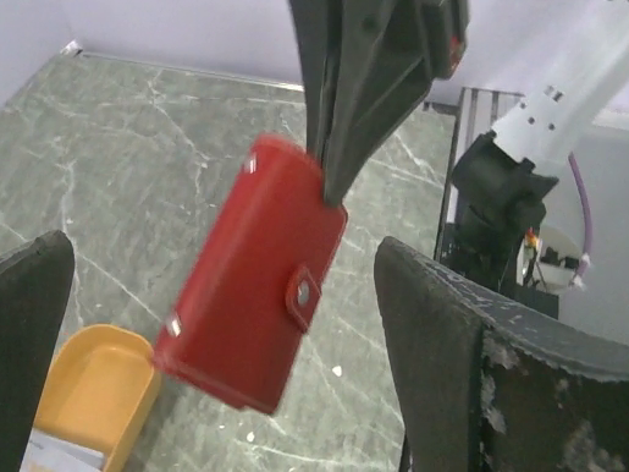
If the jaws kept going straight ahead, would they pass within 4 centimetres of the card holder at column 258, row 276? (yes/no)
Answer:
no
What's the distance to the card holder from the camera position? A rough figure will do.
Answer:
about 21 centimetres
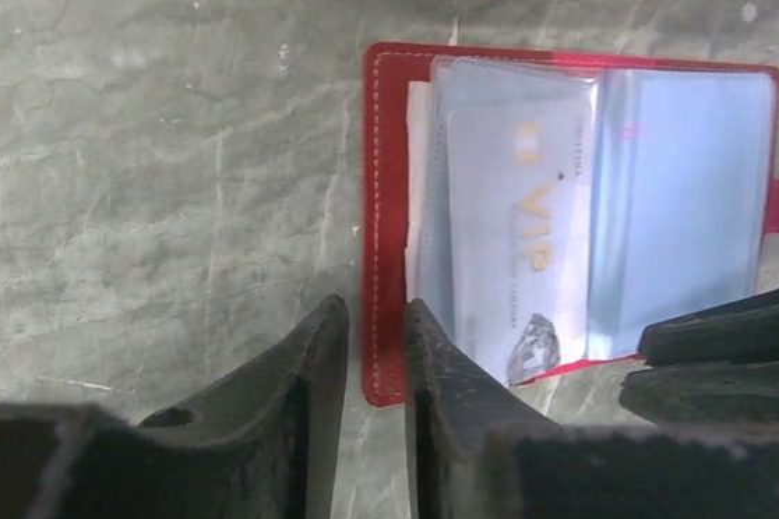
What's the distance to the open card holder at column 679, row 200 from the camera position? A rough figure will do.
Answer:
about 20 centimetres
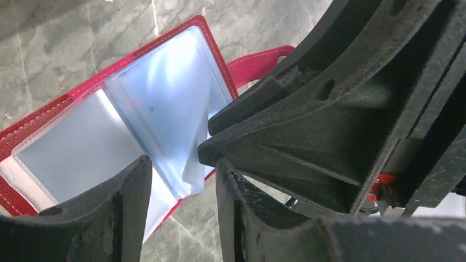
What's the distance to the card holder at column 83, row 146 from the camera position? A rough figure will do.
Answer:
about 16 centimetres
